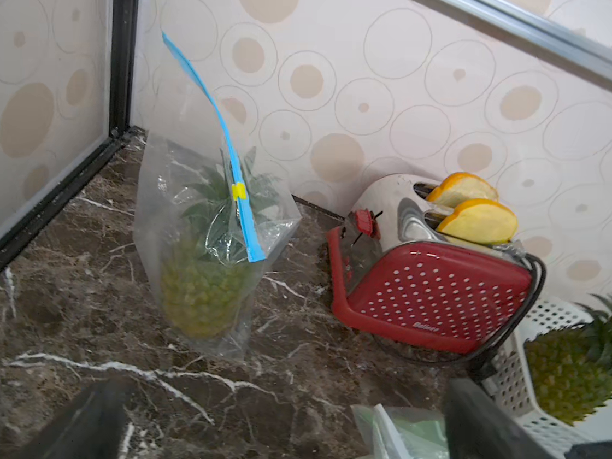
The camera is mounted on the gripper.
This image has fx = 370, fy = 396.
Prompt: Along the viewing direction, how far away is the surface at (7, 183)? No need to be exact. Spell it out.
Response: four hundred eighty-seven millimetres

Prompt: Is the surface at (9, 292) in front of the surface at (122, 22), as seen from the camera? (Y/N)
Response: Y

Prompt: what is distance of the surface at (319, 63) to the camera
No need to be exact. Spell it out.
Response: six hundred fifteen millimetres

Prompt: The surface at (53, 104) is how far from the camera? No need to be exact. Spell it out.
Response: five hundred eighteen millimetres

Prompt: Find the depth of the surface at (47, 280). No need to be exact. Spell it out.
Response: four hundred fifty-six millimetres

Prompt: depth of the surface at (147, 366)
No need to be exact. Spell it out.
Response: four hundred forty-six millimetres

